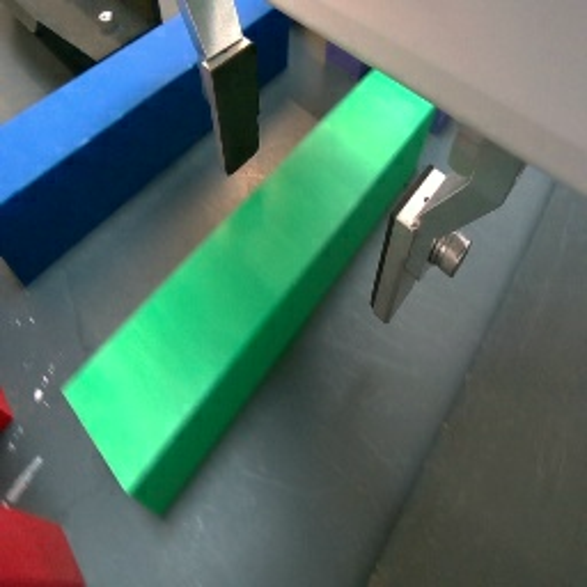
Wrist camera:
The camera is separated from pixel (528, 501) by 0.11m.
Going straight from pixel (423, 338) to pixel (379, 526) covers 0.07m.
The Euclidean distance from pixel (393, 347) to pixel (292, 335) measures 0.05m.
